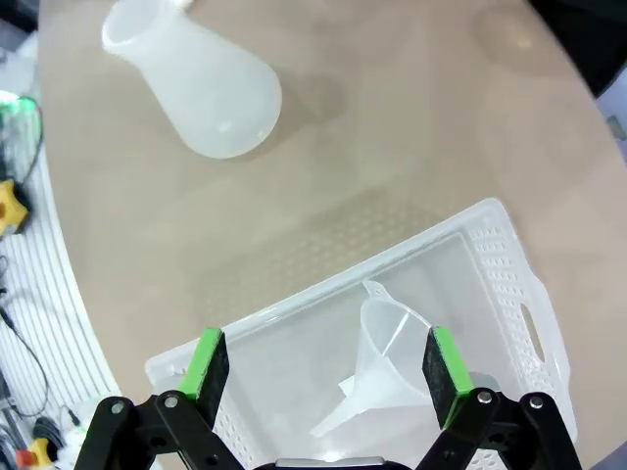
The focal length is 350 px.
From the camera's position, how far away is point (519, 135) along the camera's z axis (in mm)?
278

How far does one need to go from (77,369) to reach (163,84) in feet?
1.80

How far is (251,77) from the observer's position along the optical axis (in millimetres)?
251

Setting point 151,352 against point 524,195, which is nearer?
point 524,195

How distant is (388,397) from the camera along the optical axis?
292mm

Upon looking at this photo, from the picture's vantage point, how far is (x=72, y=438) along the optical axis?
435 millimetres

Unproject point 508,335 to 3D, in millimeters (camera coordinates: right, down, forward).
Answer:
(174, 83, 277)

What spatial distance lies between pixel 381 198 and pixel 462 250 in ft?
0.27

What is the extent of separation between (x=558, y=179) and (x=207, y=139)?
319 millimetres

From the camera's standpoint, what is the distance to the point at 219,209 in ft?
1.04

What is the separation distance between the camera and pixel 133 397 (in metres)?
0.33

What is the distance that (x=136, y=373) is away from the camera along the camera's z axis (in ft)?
1.08

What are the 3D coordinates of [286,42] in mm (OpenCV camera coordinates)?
(-28, -199, 312)

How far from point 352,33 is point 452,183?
174 mm

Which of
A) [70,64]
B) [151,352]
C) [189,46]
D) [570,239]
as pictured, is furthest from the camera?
[70,64]

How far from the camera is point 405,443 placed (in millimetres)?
288

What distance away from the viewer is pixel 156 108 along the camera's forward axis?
1.090 ft

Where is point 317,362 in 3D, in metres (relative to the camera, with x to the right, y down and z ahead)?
(0.003, 0.107, 0.302)

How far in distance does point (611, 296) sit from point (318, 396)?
0.31 meters

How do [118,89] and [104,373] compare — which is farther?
[104,373]

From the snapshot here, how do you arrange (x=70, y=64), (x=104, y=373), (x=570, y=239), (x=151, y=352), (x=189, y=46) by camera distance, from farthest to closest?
1. (x=104, y=373)
2. (x=70, y=64)
3. (x=151, y=352)
4. (x=570, y=239)
5. (x=189, y=46)

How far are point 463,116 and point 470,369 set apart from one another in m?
0.23
